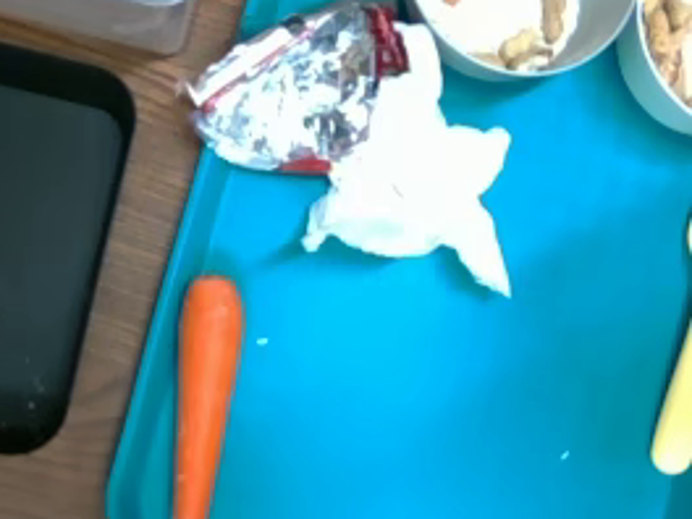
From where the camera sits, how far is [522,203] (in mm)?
464

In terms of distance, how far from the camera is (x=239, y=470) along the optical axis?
422mm

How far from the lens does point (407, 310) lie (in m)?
0.447

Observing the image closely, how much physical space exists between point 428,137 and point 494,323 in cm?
10.4

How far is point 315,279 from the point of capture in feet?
1.446

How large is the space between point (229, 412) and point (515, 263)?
16.9cm

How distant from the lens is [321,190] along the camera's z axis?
1.466 ft

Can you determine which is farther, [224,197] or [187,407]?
[224,197]

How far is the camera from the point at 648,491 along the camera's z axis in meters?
0.457

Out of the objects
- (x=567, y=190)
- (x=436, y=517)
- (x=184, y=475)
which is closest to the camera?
(x=184, y=475)

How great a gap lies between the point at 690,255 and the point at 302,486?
0.243 metres

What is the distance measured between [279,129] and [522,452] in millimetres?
208

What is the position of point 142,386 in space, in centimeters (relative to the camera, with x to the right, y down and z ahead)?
(-10.0, 6.2, 40.8)

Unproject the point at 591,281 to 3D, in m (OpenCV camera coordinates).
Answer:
(0.129, 0.013, 0.465)

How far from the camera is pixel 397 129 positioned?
0.426 meters

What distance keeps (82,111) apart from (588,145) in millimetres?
267

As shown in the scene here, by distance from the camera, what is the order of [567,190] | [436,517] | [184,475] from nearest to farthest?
[184,475] → [436,517] → [567,190]

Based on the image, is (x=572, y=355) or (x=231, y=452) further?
(x=572, y=355)

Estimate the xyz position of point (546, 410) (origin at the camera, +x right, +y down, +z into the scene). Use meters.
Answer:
(0.105, 0.080, 0.453)

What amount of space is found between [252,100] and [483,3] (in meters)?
0.138

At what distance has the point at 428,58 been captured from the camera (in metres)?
0.420

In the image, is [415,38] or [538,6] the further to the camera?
[538,6]

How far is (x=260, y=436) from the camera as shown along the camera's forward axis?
42.6 cm
